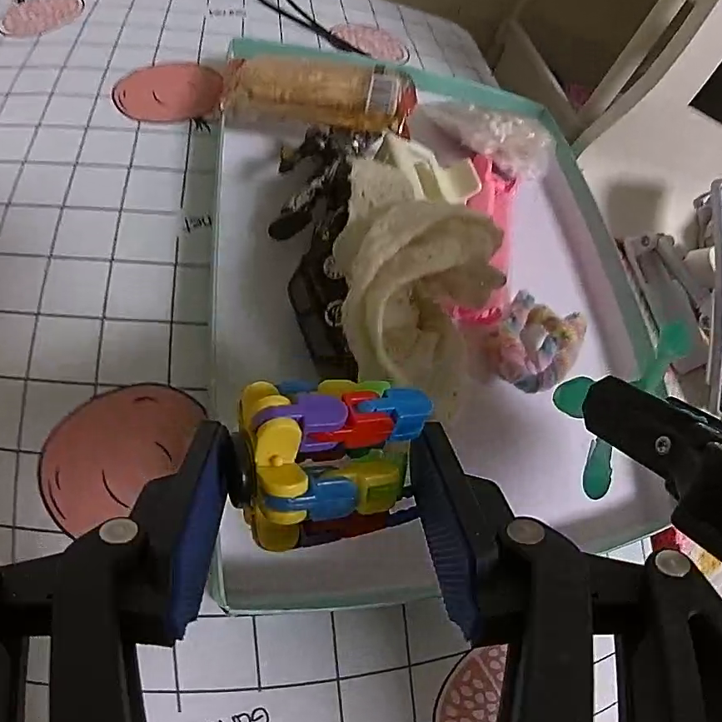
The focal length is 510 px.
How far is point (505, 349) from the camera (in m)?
0.220
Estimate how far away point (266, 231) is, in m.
0.243
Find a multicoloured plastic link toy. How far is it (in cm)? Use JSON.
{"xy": [325, 448], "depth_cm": 10.4}
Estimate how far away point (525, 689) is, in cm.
4.6
